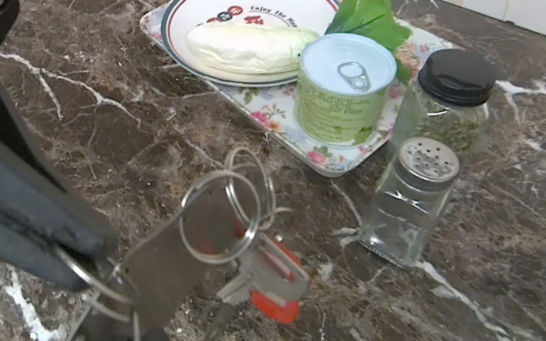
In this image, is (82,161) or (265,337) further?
(82,161)

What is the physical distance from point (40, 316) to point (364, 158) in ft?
0.93

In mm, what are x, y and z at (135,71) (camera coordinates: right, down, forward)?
(-152, -103, 482)

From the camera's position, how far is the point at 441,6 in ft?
1.91

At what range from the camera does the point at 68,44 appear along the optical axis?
1.654ft

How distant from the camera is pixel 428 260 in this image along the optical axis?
386 millimetres

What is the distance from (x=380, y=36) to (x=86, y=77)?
298 mm

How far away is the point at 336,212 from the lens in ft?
1.31

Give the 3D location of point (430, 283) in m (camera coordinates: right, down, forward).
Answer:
(0.101, 0.070, 0.375)

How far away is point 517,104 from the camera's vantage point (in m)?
0.49

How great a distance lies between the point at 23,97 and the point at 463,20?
494 mm

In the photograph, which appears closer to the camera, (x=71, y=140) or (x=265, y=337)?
(x=265, y=337)

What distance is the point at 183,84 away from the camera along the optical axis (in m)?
0.48

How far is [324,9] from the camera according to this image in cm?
52.9

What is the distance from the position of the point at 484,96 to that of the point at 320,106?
0.11 meters

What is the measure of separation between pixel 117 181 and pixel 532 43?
0.44 metres

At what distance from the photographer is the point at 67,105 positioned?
1.451ft

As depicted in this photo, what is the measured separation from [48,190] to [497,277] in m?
0.36

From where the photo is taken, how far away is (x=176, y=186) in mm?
396

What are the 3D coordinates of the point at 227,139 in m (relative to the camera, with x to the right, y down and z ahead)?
(-0.045, -0.028, 0.434)
